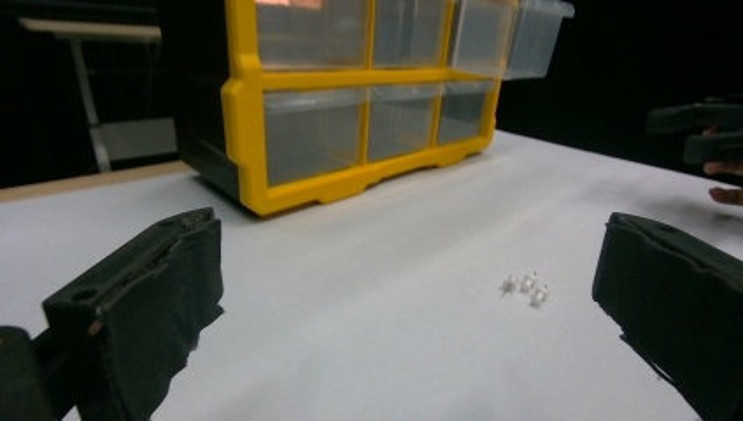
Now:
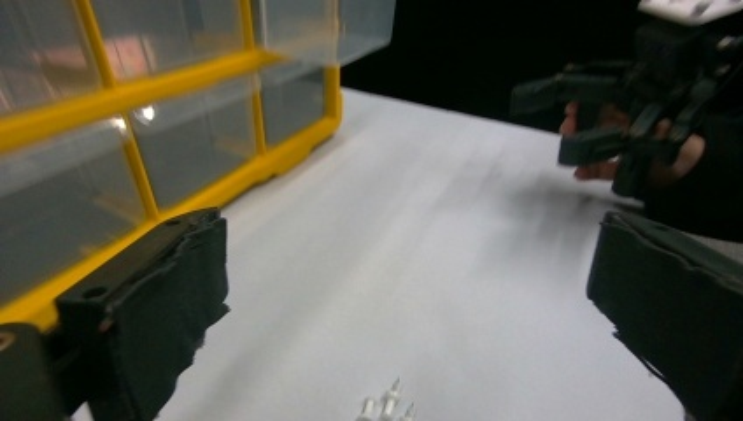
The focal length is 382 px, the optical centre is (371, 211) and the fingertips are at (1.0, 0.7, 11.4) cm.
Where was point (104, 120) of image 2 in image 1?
[356, 87]
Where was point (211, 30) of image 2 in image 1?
[414, 57]
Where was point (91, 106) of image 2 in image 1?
[354, 75]
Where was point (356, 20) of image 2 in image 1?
[523, 53]
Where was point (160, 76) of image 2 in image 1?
[391, 70]
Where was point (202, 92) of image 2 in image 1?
[410, 86]
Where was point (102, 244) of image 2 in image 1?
[326, 171]
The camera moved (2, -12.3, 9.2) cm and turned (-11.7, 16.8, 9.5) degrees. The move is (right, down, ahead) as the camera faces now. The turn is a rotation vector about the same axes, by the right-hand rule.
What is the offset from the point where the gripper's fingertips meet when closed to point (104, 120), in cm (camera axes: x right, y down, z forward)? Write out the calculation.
Same point in image 1: (356, 87)
Lens distortion: small
Without the rotation = (356, 87) rotated by (11.7, -16.8, -9.5) degrees = (200, -4)
Disparity in y = -4 − 120 = -124 px
Pixels from centre = -4 − 211 = -215 px
Depth = (focal length × move down − pixels from centre × move ahead) ÷ disparity = (382 × (-12.3) − (-215) × 9.2) ÷ (-124) = (-4698.6 − (-1978)) ÷ (-124) = -2720.6 ÷ (-124) = 21.9 cm
Right of the camera ≈ -15.5 cm
Down from the camera ≈ -5.3 cm
From the fingertips = (right, down, depth) − fingertips = (-15.5, -5.3, 21.9) − (1.0, 0.7, 11.4) = (-16.5, -6.0, 10.5) cm
Between the fingers? no
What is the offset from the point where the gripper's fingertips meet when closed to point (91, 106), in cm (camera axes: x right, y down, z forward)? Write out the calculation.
Same point in image 1: (354, 75)
Lens distortion: small
Without the rotation = (354, 75) rotated by (11.7, -16.8, -9.5) degrees = (194, -20)
Disparity in y = -20 − 106 = -126 px
Pixels from centre = -20 − 211 = -231 px
Depth = (focal length × move down − pixels from centre × move ahead) ÷ disparity = (382 × (-12.3) − (-231) × 9.2) ÷ (-126) = (-4698.6 − (-2125.2)) ÷ (-126) = -2573.4 ÷ (-126) = 20.4 cm
Right of the camera ≈ -15.1 cm
Down from the camera ≈ -5.7 cm
From the fingertips = (right, down, depth) − fingertips = (-15.1, -5.7, 20.4) − (1.0, 0.7, 11.4) = (-16.1, -6.4, 9.0) cm
Between the fingers? no
